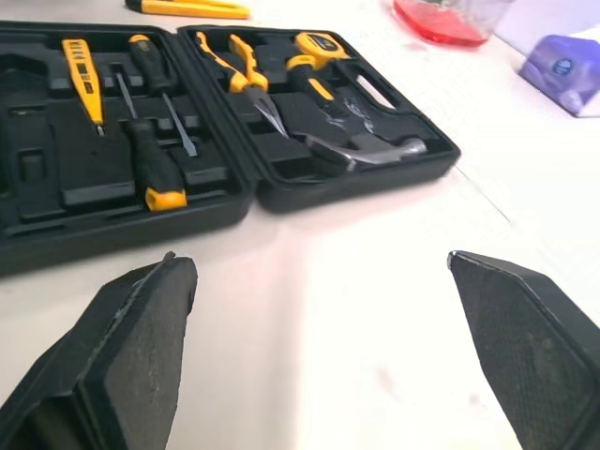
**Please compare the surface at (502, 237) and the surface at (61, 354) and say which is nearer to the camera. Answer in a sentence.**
Measured from the camera, the closer of the surface at (502, 237) and the surface at (61, 354) is the surface at (61, 354).

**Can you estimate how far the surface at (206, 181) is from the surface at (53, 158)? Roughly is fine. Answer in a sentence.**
A string stretched from the surface at (53, 158) to the surface at (206, 181) would measure 10 cm.

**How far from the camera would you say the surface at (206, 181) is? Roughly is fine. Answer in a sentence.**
From where the picture was taken, the surface at (206, 181) is about 24 cm away.

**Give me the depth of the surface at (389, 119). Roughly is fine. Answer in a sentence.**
In camera coordinates, the surface at (389, 119) has a depth of 34 cm.

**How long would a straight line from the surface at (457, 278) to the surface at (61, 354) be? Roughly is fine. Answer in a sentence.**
The straight-line distance between the surface at (457, 278) and the surface at (61, 354) is 9 cm.

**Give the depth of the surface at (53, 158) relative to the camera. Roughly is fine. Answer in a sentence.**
Seen from the camera, the surface at (53, 158) lies at a depth of 23 cm.

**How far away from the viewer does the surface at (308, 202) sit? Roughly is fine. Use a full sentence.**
The distance from the camera to the surface at (308, 202) comes out to 26 cm.

